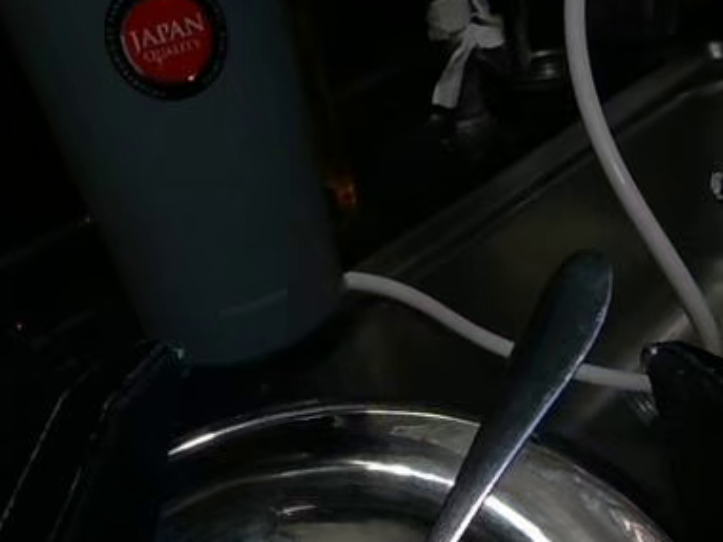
distance the spot at <320, 257> and the spoon seen at <501, 451>
Options: 43 centimeters | 25 centimeters | 73 centimeters

25 centimeters

Between the spoon seen at <501, 451> and the spot at <96, 124>, which is further from where the shot was taken?
Options: the spoon seen at <501, 451> | the spot at <96, 124>

the spot at <96, 124>

What is the depth value of the spot at <320, 436>?
Options: 6 centimeters | 38 centimeters | 20 centimeters | 11 centimeters

20 centimeters

